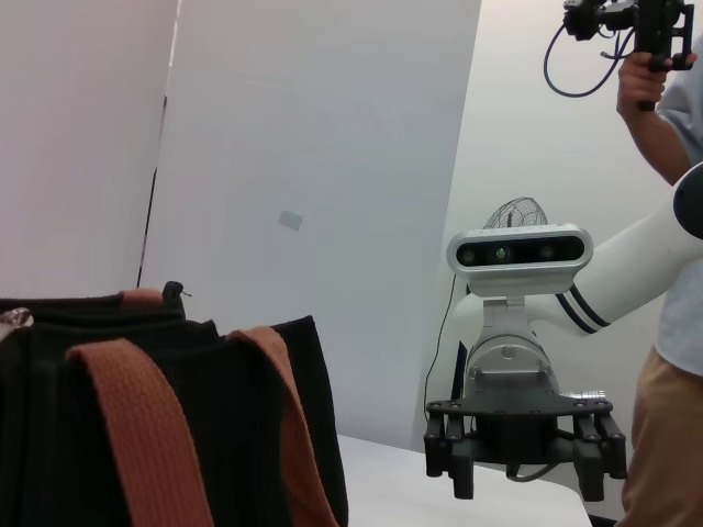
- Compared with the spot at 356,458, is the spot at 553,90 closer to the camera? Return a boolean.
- false
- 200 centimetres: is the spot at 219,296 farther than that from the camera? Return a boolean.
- false
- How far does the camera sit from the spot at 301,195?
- 85.4 centimetres.
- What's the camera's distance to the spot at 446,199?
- About 82.5 centimetres from the camera.
